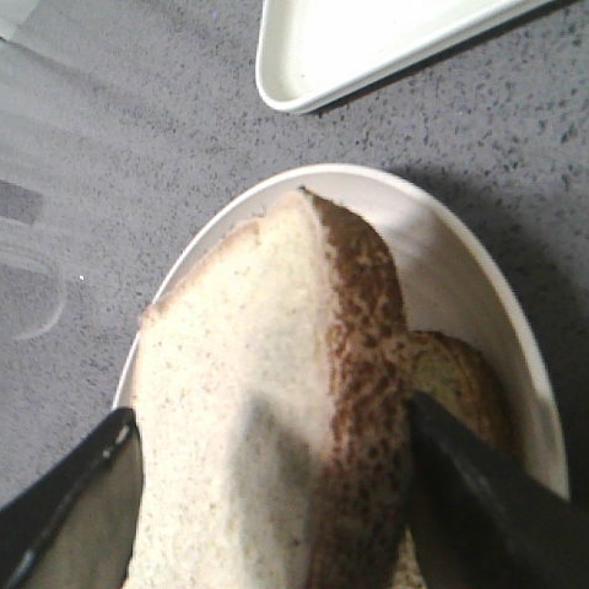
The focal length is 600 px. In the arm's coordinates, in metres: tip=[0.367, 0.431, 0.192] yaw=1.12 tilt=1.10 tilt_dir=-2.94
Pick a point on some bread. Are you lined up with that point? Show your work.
Bread: at (281, 362)
Spot straight below the gripper: (278, 446)
Error right in the image ≈ 0.004 m
Error up in the image ≈ 0.015 m
Image right, in the arm's axes = (cos(yaw), sin(yaw)) = (cos(1.12), sin(1.12)) = (0.436, 0.900)
Image up, in the arm's axes = (-sin(yaw), cos(yaw)) = (-0.900, 0.436)
Move = error right · image right + error up · image up = 0.004 · (0.436, 0.900) + 0.015 · (-0.900, 0.436) = (-0.012, 0.010) m
Goal = tip + move = (0.367, 0.431) + (-0.012, 0.010) = (0.355, 0.441) m
Distance to move = √((-0.012)² + 0.010²) = 0.016 m
Lined up (within 0.02 m)? 0.016 < 0.02, so yes
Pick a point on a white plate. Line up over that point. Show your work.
White plate: at (458, 295)
Spot straight below the gripper: (278, 446)
Error right in the image ≈ 0.006 m
Error up in the image ≈ 0.046 m
Image right, in the arm's axes = (cos(yaw), sin(yaw)) = (cos(1.12), sin(1.12)) = (0.436, 0.900)
Image up, in the arm's axes = (-sin(yaw), cos(yaw)) = (-0.900, 0.436)
Move = error right · image right + error up · image up = 0.006 · (0.436, 0.900) + 0.046 · (-0.900, 0.436) = (-0.039, 0.025) m
Goal = tip + move = (0.367, 0.431) + (-0.039, 0.025) = (0.328, 0.456) m
Distance to move = √((-0.039)² + 0.025²) = 0.046 m
Already lined up (within 0.02 m)? 0.046 ≥ 0.02, so no
